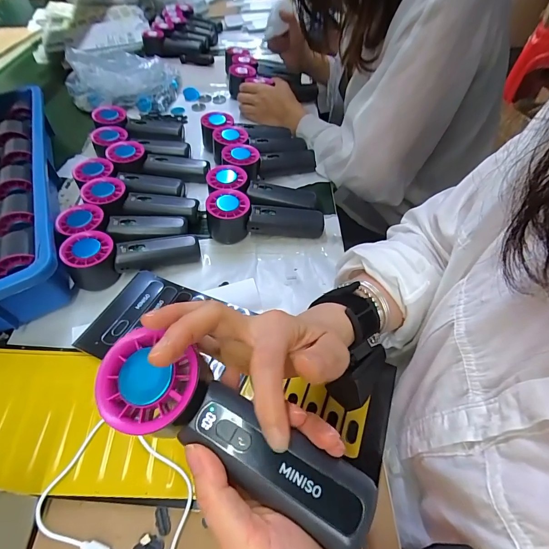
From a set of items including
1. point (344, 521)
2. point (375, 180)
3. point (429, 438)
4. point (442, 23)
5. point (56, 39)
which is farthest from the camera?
point (56, 39)

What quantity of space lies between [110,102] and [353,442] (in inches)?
29.25

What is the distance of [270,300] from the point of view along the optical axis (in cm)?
40.2

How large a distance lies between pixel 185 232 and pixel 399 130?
31.9 cm

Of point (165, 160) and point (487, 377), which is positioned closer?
point (487, 377)

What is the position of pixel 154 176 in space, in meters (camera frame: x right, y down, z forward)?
(-0.182, -0.149, 0.499)

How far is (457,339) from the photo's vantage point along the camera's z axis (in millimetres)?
246

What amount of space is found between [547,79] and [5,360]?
2.366 metres

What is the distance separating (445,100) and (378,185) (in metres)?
0.138

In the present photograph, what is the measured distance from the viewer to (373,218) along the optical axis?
0.727m

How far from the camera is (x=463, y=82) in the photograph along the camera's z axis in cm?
45.6

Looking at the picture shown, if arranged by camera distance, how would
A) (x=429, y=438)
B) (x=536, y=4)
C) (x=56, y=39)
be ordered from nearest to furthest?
(x=429, y=438)
(x=56, y=39)
(x=536, y=4)

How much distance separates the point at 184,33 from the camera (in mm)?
860

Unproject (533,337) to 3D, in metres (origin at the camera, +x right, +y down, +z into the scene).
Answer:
(0.154, 0.037, 0.211)

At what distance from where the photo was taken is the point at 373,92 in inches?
18.02

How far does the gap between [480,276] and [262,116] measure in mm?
524

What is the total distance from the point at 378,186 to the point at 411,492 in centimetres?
37.9

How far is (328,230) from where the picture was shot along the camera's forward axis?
478 mm

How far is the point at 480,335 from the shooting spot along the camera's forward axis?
0.763ft

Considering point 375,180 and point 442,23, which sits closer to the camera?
point 442,23

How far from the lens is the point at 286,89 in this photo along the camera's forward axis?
62.0cm

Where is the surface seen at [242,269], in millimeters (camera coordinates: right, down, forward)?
(-41, -7, 433)

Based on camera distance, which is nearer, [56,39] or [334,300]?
[334,300]
